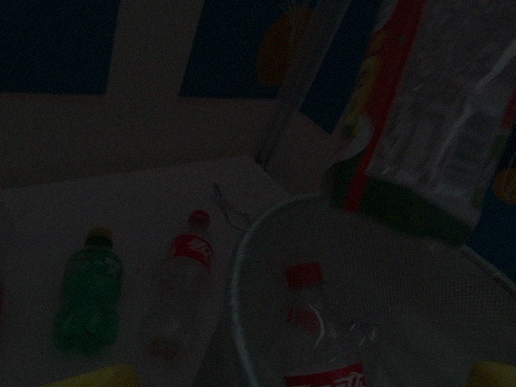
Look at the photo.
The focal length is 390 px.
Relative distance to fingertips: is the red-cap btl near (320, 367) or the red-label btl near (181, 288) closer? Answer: the red-cap btl
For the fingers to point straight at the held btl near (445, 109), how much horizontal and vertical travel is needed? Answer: right by 46 mm and up by 55 mm
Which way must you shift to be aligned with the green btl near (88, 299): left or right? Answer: left
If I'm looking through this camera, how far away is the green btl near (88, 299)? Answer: about 397 mm
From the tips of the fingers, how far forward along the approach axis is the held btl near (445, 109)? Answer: about 61 mm
